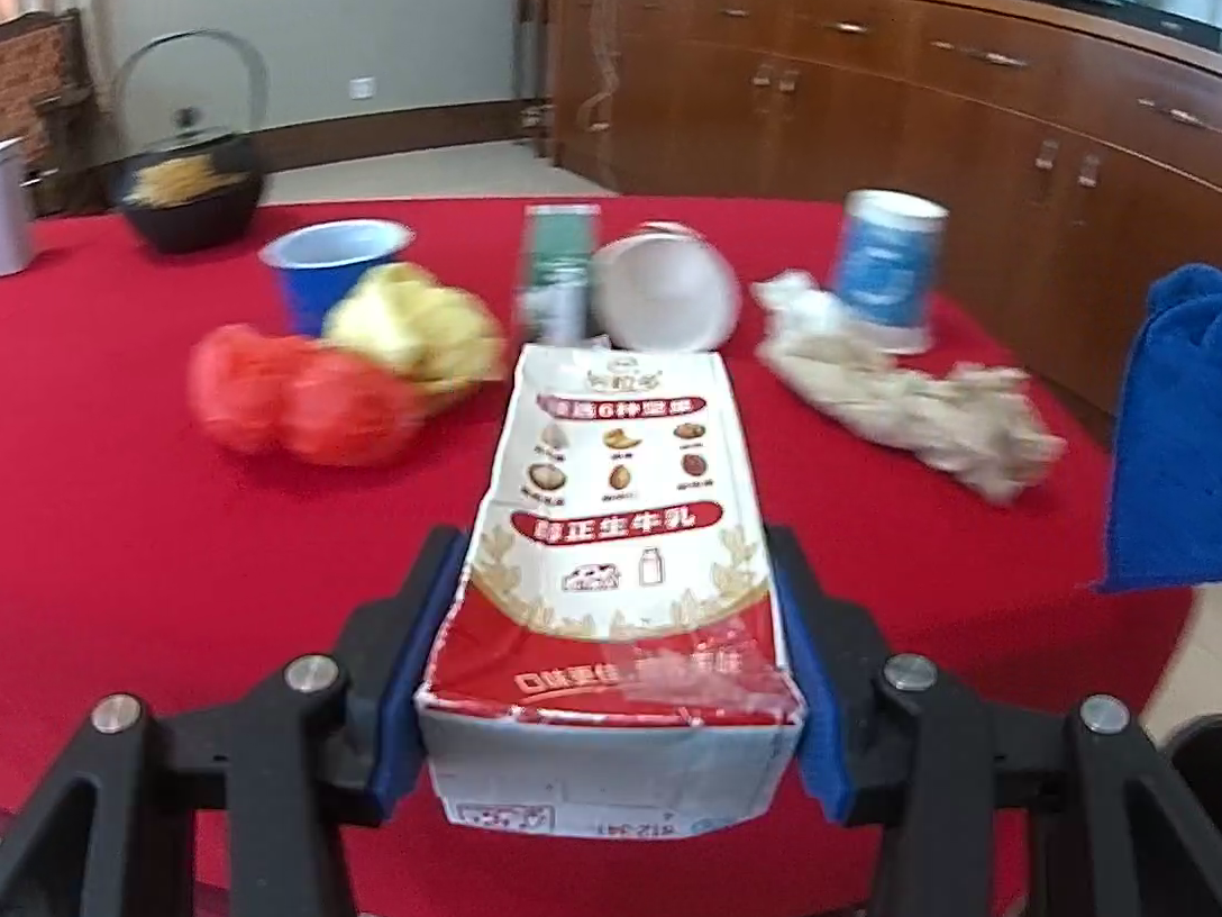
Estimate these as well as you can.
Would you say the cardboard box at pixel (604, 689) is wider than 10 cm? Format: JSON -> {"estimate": false}
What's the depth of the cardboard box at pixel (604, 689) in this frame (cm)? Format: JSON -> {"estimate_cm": 8.3}
